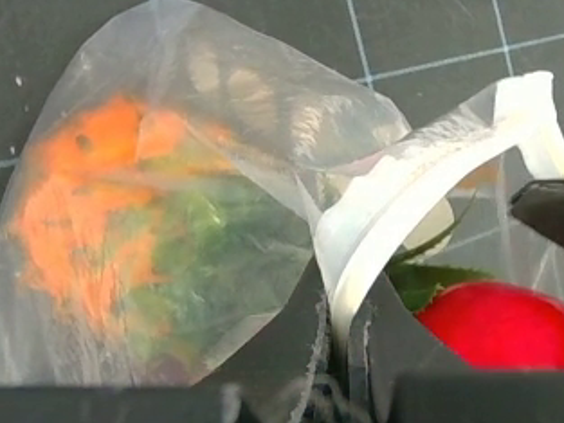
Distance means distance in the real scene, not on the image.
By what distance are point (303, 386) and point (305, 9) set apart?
32.6 centimetres

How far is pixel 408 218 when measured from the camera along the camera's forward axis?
0.398ft

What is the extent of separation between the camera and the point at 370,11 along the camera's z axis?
15.61 inches

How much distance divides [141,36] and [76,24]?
0.029 metres

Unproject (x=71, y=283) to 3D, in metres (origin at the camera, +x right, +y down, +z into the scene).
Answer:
(-0.087, 0.030, 0.309)

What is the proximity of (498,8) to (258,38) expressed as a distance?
0.542 feet

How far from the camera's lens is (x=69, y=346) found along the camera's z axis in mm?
312

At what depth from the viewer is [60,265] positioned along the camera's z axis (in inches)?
12.28

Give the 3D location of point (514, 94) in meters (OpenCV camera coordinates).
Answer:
(0.058, -0.029, 0.170)

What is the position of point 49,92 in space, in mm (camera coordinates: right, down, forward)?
(-105, -54, 333)

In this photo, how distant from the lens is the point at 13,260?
0.321m

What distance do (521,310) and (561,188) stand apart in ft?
0.117

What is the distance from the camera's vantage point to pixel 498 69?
1.416 ft

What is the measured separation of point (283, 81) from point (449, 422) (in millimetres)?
348

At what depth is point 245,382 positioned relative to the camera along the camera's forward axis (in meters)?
0.085

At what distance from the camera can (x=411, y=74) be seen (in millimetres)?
407

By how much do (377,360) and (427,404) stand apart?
5.3 centimetres

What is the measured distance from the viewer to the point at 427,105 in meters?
0.411
